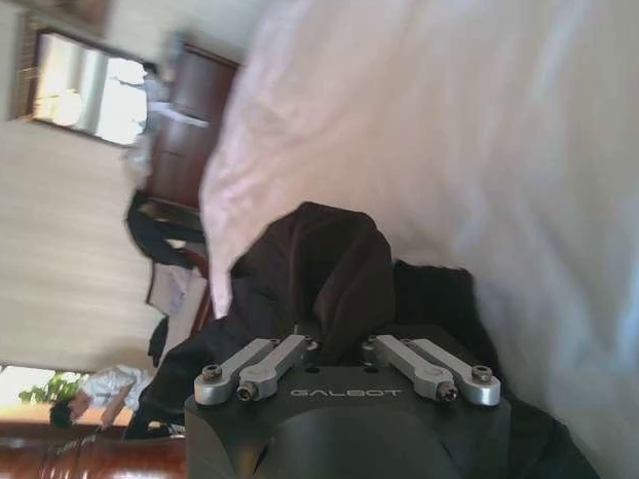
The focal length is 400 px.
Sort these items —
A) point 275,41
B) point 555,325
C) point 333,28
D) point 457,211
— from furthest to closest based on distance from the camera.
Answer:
point 275,41 > point 333,28 > point 457,211 > point 555,325

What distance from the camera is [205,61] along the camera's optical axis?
271.8 centimetres

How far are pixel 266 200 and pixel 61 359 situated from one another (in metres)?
4.16

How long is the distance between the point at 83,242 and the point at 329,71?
354.2 centimetres

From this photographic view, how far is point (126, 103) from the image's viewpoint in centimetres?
309.4

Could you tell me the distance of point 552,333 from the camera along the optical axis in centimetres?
23.3

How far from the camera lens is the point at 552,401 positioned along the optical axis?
227 mm

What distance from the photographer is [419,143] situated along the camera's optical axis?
378 millimetres

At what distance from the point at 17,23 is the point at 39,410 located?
3.58 metres

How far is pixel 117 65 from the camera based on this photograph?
9.765 feet

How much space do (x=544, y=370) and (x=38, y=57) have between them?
362.5 cm

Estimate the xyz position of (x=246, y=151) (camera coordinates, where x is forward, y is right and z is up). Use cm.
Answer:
(103.5, -19.0, 22.7)

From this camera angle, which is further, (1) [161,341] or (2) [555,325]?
(1) [161,341]

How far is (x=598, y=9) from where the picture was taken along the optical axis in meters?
0.24

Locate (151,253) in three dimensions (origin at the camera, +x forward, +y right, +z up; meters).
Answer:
(2.837, -1.196, -0.098)

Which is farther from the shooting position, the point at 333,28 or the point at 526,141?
the point at 333,28

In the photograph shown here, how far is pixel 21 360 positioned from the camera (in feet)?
12.30
